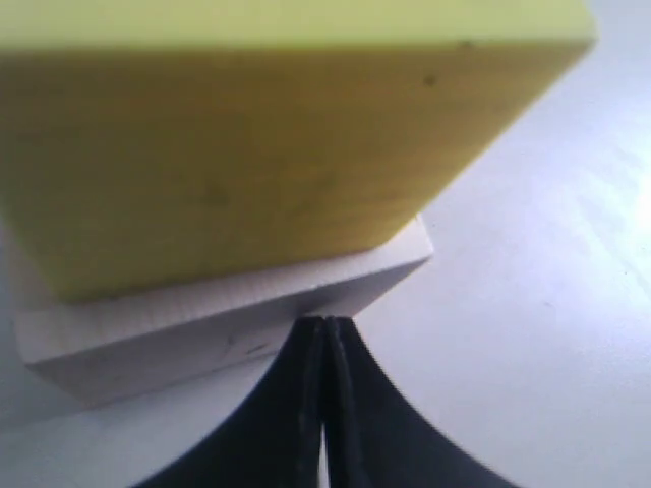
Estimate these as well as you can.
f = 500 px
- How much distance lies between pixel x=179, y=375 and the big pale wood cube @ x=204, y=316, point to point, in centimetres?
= 5.8
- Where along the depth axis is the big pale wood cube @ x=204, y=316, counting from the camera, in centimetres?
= 9.0
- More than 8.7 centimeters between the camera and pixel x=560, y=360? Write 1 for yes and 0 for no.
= 1
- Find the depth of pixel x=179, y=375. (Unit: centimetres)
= 13.9
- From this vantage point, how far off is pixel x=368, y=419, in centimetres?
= 7.5
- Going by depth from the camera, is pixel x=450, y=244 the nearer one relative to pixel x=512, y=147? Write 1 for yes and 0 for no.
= 1
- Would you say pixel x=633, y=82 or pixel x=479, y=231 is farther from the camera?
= pixel x=633, y=82
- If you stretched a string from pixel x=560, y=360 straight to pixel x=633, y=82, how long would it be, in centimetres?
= 17.8
